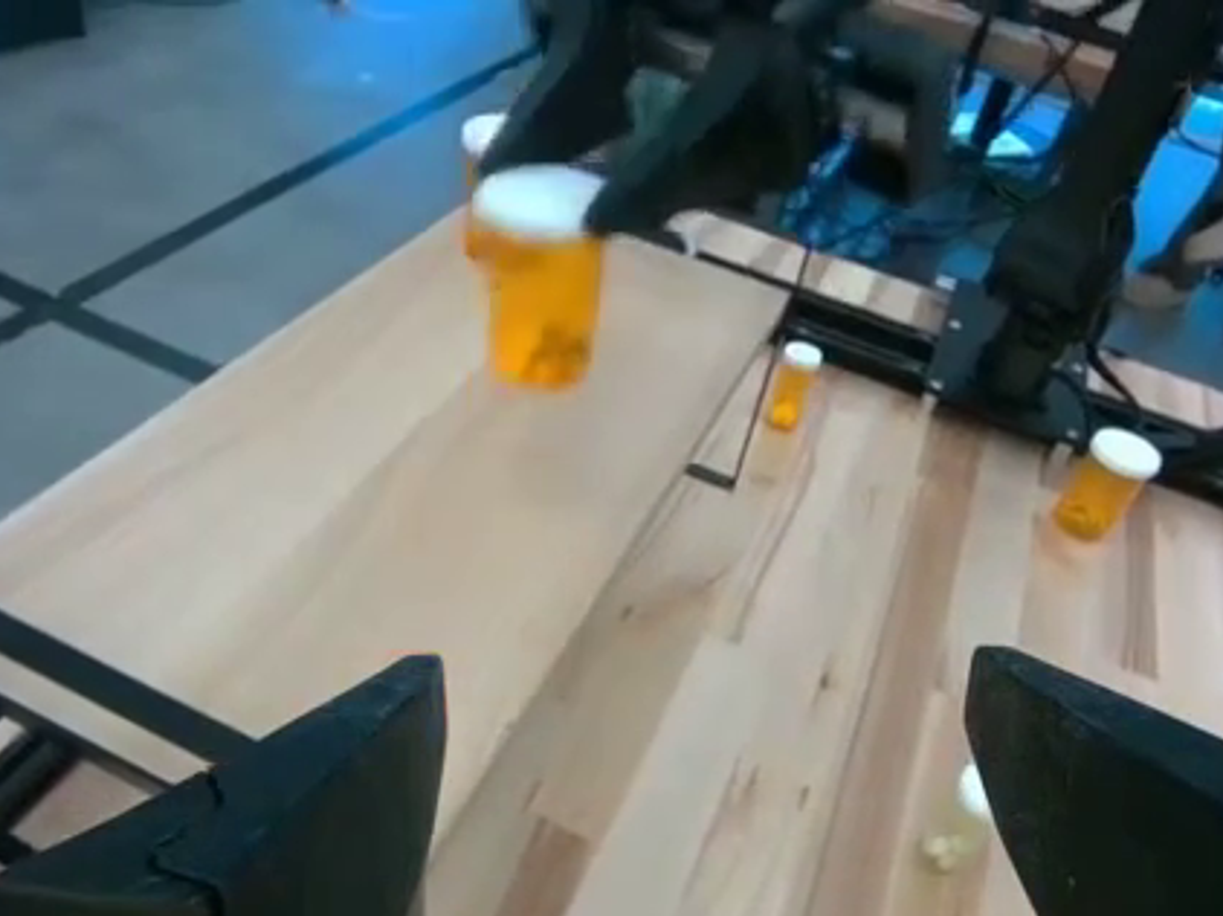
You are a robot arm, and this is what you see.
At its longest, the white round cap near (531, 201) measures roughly 3.9 centimetres.
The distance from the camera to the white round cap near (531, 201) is 30.3 centimetres.
